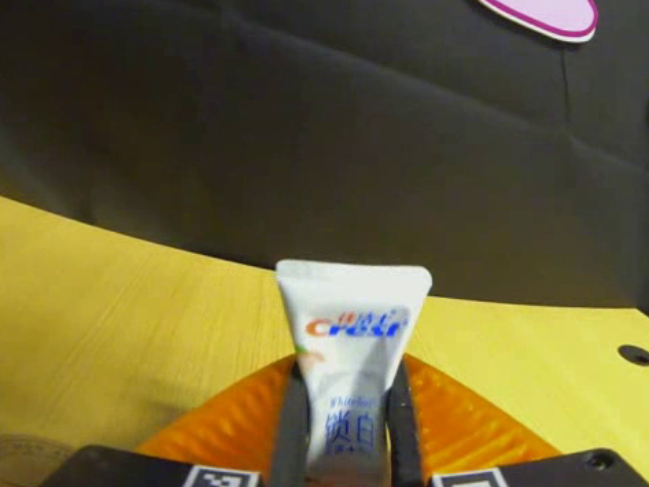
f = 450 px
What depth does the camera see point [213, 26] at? 29.5 centimeters
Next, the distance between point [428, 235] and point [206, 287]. 21.8 centimeters
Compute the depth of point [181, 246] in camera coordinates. 43.1 centimeters
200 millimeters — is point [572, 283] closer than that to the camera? No
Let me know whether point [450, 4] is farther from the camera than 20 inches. No
